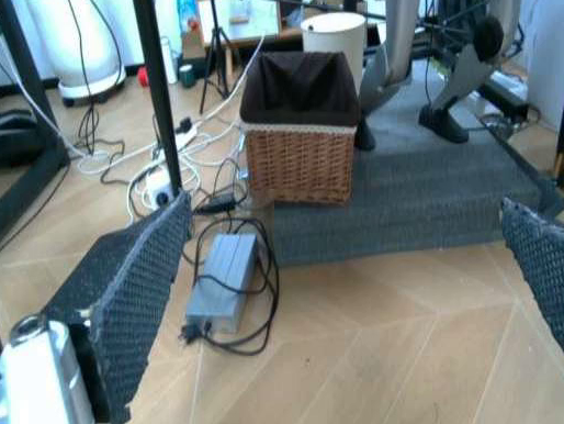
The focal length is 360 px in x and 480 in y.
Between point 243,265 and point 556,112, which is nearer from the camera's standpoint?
point 243,265

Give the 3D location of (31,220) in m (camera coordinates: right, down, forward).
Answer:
(-0.975, 0.023, 1.445)

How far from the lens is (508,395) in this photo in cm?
71.4

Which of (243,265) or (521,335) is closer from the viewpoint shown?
(521,335)

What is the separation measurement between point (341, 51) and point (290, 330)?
0.793m

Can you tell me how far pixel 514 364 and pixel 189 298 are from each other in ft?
2.733

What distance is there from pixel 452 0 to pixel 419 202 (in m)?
1.572

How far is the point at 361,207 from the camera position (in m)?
1.014

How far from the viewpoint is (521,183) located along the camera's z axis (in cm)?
98.6

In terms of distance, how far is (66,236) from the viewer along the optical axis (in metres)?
1.332

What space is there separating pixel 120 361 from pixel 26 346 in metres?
0.021

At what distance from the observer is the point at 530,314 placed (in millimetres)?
829

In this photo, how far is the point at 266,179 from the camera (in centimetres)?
101.8

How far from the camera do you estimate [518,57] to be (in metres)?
1.853

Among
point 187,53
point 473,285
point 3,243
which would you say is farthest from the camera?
point 187,53

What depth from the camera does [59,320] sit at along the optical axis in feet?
0.241

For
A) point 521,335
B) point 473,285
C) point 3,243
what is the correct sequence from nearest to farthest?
1. point 521,335
2. point 473,285
3. point 3,243

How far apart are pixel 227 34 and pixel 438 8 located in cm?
132.4

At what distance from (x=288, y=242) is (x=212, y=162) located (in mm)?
669

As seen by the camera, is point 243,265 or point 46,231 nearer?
point 243,265

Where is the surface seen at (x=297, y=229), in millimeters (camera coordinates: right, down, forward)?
(48, 34, 1013)

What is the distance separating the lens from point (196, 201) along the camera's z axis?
136.7 cm

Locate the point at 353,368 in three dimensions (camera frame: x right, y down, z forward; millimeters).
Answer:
(167, 268, 812)
